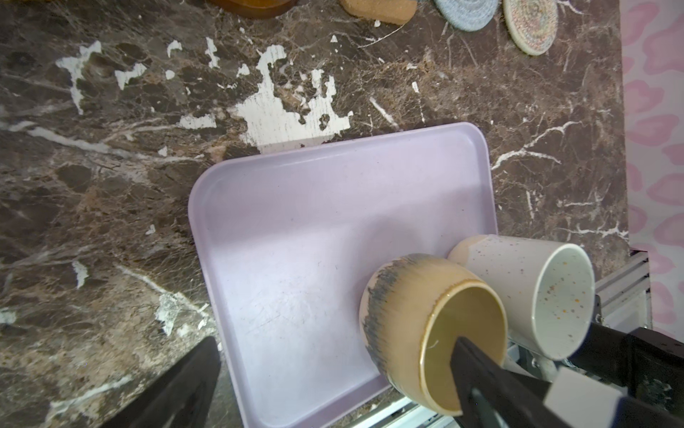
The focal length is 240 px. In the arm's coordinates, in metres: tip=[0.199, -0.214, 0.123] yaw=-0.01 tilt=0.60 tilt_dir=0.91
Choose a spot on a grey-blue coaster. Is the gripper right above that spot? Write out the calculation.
Grey-blue coaster: pixel (469, 15)
Spot straight below the gripper: (277, 279)
Offset right in the image ≈ 0.211 m
Offset up in the image ≈ 0.260 m
Image right, in the arm's axes = (cos(yaw), sin(yaw)) = (cos(-0.01), sin(-0.01)) = (1.000, -0.010)
Image up, in the arm's axes = (-sin(yaw), cos(yaw)) = (0.010, 1.000)
Move = offset right × image right + offset up × image up = 0.211 × (1.000, -0.010) + 0.260 × (0.010, 1.000) = (0.214, 0.258) m
Goal = tip + move = (0.199, -0.214) + (0.214, 0.258) = (0.413, 0.044) m
Distance to move = √(0.214² + 0.258²) = 0.335 m
Lined up (within 0.02 m)? 0.335 ≥ 0.02, so no
